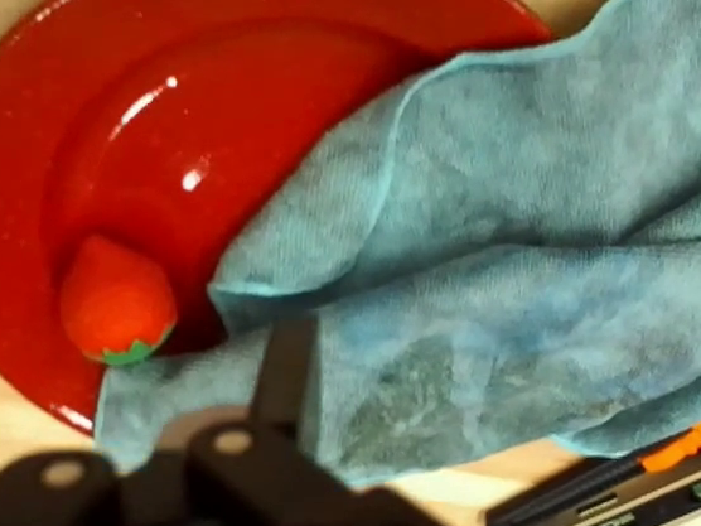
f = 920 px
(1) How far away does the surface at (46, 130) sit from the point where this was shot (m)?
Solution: About 0.323 m from the camera.
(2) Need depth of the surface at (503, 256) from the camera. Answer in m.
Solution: Looks like 0.360 m.
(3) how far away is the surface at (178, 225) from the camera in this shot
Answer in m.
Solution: 0.371 m.
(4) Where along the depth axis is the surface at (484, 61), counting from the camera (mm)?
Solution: Looks like 301 mm.
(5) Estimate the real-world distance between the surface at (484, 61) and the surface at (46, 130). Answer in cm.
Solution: Best guess: 15.1 cm.
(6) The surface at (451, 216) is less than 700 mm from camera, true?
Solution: Yes.
